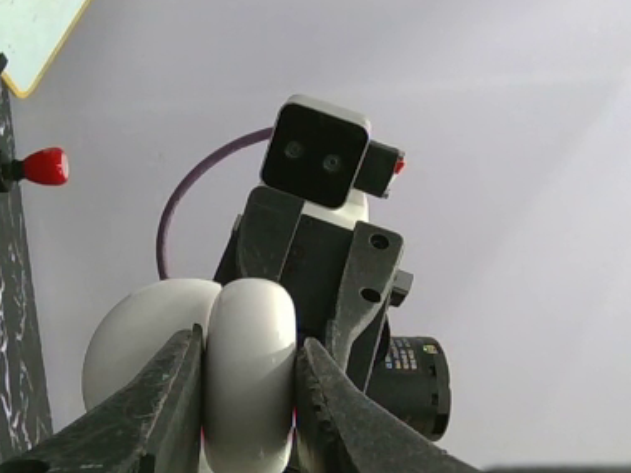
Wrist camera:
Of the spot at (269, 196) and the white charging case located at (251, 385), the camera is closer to the white charging case located at (251, 385).
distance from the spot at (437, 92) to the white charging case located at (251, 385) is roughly 70.3 cm
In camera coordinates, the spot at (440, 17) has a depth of 78.4 cm.
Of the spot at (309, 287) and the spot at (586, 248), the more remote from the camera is the spot at (586, 248).
